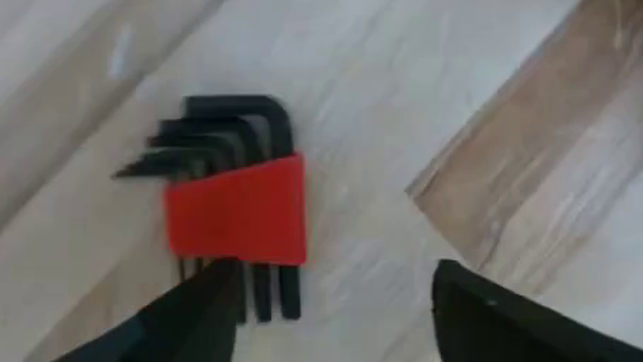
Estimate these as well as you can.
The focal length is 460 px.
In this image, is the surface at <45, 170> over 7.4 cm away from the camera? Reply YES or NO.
YES.
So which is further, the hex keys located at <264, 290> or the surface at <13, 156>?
It's the hex keys located at <264, 290>.
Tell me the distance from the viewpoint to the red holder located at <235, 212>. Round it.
The depth is 11 cm.
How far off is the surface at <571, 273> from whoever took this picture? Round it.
Depth: 15 cm.
